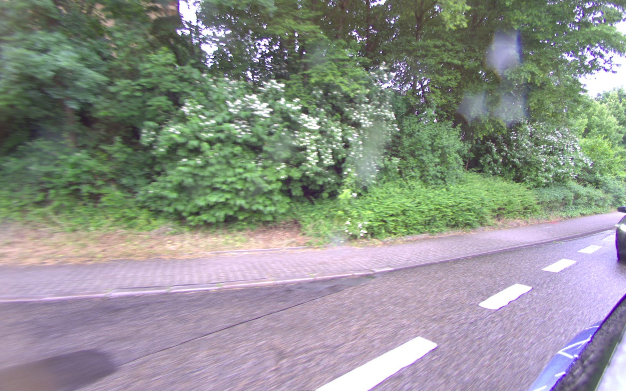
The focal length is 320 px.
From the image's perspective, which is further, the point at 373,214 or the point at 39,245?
the point at 373,214

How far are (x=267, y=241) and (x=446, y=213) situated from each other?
5.58 meters

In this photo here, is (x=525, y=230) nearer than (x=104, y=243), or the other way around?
(x=104, y=243)

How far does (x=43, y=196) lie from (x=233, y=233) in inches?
167

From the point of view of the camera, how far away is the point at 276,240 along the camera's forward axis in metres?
7.54

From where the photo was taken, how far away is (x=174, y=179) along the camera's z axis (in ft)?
23.2

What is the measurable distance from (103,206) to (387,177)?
26.2 feet

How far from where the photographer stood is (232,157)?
23.9ft

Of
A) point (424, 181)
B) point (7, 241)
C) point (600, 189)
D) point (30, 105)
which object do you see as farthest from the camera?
point (600, 189)

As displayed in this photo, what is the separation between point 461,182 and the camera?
39.8 ft

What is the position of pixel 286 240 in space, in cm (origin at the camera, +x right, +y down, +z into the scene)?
(-51, 109, 746)

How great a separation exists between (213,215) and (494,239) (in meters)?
7.53

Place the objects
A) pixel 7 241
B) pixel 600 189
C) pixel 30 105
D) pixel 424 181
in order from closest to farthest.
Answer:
pixel 7 241
pixel 30 105
pixel 424 181
pixel 600 189

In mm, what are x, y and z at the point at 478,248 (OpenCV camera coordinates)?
(4153, 1331, 7915)

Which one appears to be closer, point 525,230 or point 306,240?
point 306,240

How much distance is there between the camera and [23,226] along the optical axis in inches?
269

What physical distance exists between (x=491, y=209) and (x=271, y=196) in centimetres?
785

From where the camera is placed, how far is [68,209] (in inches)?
283

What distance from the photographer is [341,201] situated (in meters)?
7.95

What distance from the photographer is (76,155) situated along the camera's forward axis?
6679 mm

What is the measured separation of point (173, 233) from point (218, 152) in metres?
2.13

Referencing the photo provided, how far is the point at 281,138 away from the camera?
7.89m

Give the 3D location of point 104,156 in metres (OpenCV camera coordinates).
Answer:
(-4.74, -0.80, 7.51)
